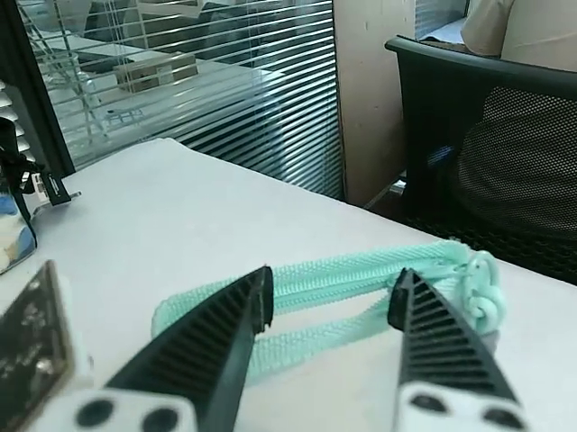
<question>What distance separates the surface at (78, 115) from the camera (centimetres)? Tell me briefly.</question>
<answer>The surface at (78, 115) appears at a camera distance of 72.7 centimetres.</answer>
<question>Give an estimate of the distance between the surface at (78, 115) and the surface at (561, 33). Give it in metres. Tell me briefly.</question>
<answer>Going straight from the surface at (78, 115) to the surface at (561, 33) covers 0.844 metres.</answer>
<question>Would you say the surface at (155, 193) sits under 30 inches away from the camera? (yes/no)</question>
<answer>Yes</answer>
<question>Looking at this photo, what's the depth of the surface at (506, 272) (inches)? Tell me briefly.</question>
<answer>The surface at (506, 272) is at a depth of 17.4 inches.</answer>
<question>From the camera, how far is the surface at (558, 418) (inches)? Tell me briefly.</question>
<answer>Measured from the camera, the surface at (558, 418) is 12.1 inches away.</answer>
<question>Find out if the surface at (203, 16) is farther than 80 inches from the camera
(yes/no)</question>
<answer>No</answer>
